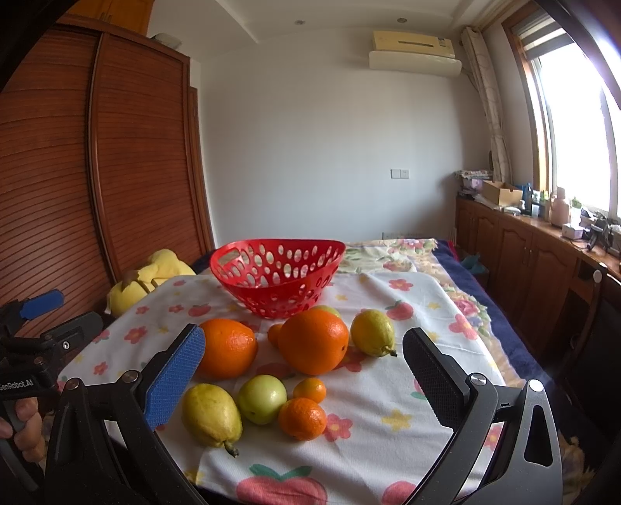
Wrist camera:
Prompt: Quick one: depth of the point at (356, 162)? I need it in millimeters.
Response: It's 2058 millimeters away.

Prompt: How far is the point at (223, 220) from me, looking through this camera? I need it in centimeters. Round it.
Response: Roughly 251 centimeters from the viewpoint.

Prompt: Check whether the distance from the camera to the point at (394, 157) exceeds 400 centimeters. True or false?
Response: false

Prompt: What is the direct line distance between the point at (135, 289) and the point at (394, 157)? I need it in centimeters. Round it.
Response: The distance is about 218 centimeters.

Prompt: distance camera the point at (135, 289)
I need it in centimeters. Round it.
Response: 64 centimeters or so.

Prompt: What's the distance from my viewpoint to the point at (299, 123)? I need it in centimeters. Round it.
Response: The depth is 201 centimeters.

